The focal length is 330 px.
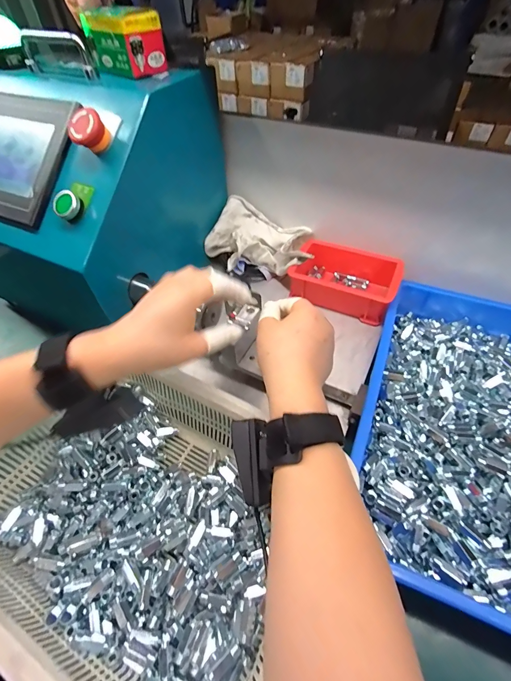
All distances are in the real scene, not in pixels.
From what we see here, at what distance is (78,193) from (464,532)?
506 mm

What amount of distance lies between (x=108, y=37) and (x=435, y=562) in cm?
62.5

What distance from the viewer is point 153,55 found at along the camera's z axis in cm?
37.8

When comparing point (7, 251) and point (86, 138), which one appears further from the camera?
point (7, 251)

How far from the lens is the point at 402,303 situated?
1.592 ft

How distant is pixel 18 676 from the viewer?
0.21 meters

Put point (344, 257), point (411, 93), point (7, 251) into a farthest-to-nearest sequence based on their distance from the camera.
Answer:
point (411, 93)
point (7, 251)
point (344, 257)

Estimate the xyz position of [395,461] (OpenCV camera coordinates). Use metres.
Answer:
(0.145, 0.125, 0.338)

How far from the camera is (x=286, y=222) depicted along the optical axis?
531 millimetres

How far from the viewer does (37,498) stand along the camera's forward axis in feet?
1.11

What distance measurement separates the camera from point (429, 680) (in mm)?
277

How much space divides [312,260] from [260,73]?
1774 mm

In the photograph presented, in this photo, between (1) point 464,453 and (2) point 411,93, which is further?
(2) point 411,93

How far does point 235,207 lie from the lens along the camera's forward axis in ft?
1.76

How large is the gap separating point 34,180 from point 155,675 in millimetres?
491

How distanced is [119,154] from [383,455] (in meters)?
0.42

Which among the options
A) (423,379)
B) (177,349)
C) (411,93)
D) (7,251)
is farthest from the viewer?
(411,93)

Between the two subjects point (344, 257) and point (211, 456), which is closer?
point (211, 456)

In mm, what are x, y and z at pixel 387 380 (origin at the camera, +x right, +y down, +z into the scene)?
(158, 49, 392)

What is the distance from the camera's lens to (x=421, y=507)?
0.31 m

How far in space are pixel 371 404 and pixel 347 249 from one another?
257 millimetres

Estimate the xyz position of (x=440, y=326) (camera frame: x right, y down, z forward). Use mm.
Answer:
(262, -20, 463)

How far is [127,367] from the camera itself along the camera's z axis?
0.27 metres
